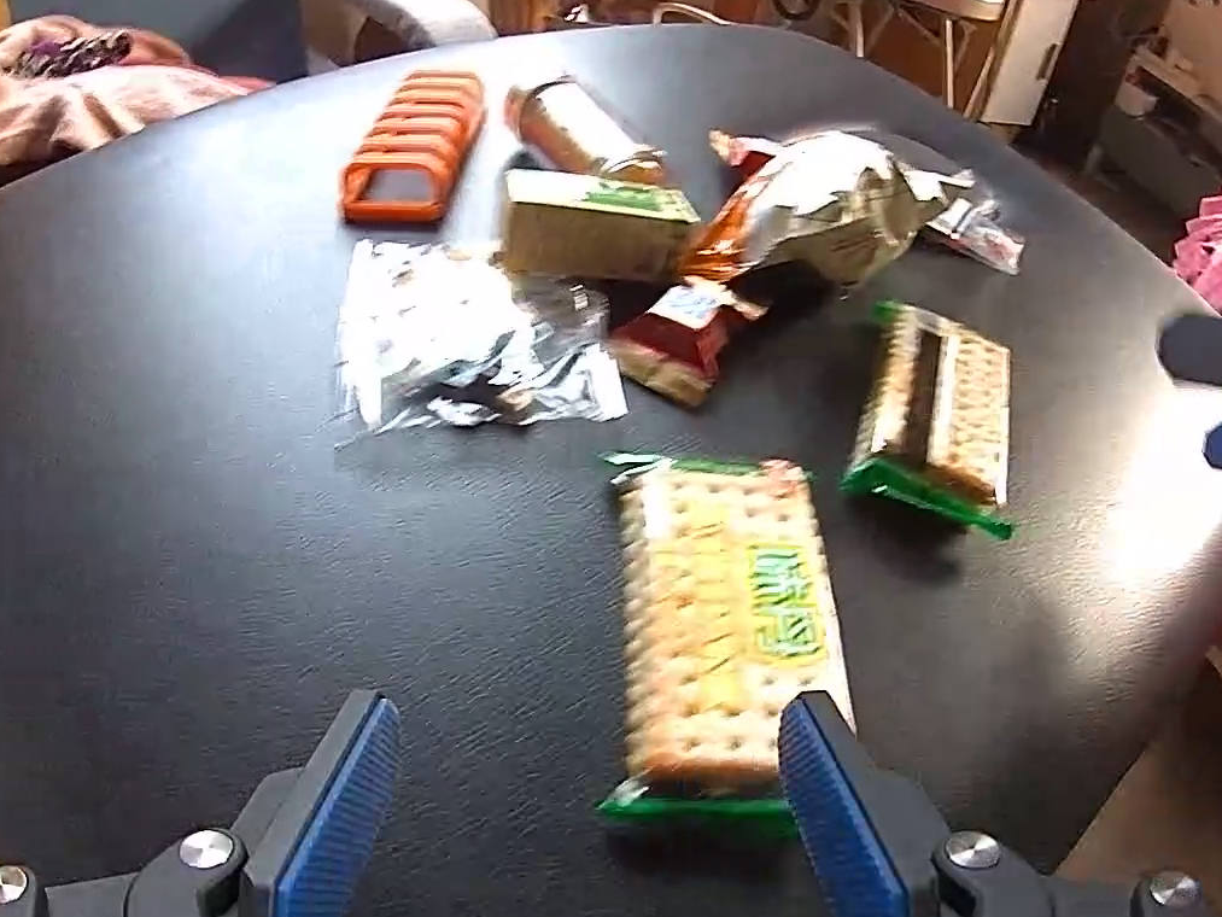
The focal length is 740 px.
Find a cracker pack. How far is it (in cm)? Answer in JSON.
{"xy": [726, 628], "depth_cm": 17.3}
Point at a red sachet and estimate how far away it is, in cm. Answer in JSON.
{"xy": [684, 338], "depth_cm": 24.8}
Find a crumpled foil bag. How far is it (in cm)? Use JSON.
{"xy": [829, 211], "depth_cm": 24.4}
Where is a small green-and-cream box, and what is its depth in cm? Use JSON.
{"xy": [594, 229], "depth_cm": 26.4}
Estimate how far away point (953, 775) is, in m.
0.180
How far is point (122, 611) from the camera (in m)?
0.187
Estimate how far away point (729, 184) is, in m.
0.358
